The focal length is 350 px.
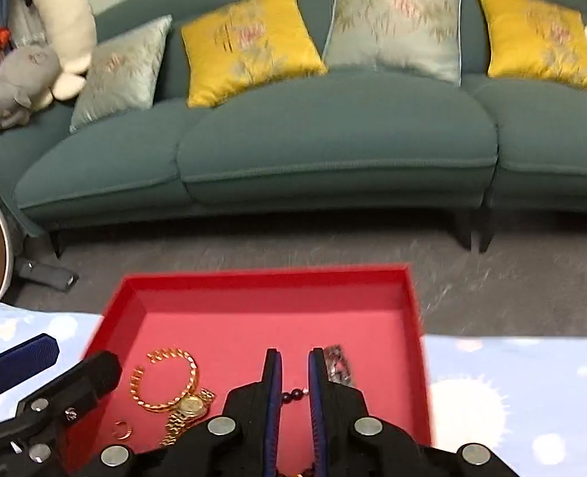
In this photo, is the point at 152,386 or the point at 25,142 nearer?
the point at 152,386

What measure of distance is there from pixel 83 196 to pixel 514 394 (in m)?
1.017

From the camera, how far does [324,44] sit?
996 millimetres

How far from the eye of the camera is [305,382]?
9.26 inches

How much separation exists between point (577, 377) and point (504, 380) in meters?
0.067

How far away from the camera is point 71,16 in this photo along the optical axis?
1.173m

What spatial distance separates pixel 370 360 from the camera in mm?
241

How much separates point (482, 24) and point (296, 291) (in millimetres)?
1139

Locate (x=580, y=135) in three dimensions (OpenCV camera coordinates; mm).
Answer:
(631, -244, 556)

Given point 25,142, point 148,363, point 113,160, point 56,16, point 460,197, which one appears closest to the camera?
point 148,363

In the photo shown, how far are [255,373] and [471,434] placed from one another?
16.1cm

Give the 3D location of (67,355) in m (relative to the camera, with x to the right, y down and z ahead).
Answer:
(-0.227, 0.112, 0.282)

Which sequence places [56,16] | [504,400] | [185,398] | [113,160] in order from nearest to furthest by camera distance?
1. [504,400]
2. [185,398]
3. [113,160]
4. [56,16]

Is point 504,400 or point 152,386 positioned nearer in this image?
point 504,400

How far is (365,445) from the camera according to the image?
0.070 meters

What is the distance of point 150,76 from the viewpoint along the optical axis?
104.5cm

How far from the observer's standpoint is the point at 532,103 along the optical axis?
644 mm

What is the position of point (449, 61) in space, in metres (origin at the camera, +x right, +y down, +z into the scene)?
(0.448, -0.523, 0.851)

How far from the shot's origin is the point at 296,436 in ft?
0.667

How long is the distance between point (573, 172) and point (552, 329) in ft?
1.162

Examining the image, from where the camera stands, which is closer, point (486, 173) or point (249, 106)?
point (486, 173)

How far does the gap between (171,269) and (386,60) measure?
88.7cm

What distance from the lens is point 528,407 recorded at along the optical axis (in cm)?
17.9
